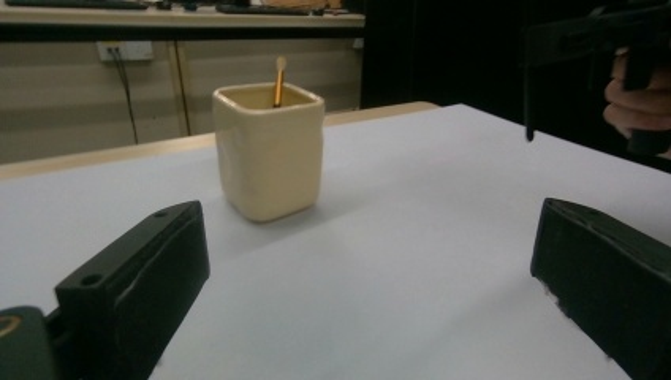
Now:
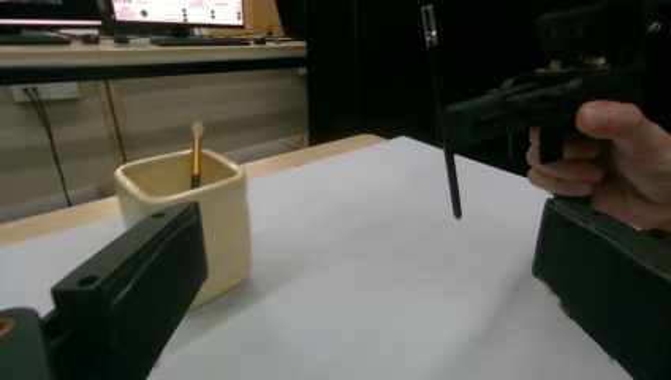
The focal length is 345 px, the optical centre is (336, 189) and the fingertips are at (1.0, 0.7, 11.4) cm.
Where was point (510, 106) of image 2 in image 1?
[601, 24]
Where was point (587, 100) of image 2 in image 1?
out of view
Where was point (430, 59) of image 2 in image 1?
out of view
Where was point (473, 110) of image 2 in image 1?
[561, 27]
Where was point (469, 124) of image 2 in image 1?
[555, 38]
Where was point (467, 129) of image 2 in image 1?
[553, 43]
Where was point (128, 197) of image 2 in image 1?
[226, 110]
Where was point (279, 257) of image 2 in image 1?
[344, 190]
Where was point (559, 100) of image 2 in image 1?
[655, 17]
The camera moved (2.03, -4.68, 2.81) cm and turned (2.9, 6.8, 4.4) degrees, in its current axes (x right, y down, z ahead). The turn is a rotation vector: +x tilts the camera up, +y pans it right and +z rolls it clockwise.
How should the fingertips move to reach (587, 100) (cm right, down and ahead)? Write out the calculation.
Match in image 1: out of view, so can't triangulate
Estimated depth ≈ 20.1 cm
Right of the camera ≈ 14.9 cm
Down from the camera ≈ -5.3 cm
From the fingertips = (right, down, depth) - fingertips = (14.9, -5.3, 20.1) - (1.0, 0.7, 11.4) = (13.9, -6.0, 8.7) cm
If I closed now, would that point be between the fingertips? no
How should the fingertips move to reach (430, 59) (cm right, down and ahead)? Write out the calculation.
Match in image 1: out of view, so can't triangulate
Estimated depth ≈ 19.4 cm
Right of the camera = (x - centre x) · depth / focal length = (430 - 336) · 19.4 / 345 = 5.3 cm
Down from the camera = (y - centre y) · depth / focal length = (59 - 189) · 19.4 / 345 = -7.3 cm
From the fingertips = (right, down, depth) - fingertips = (5.3, -7.3, 19.4) - (1.0, 0.7, 11.4) = (4.3, -8.0, 8.0) cm
If I closed now, would that point be between the fingertips? no
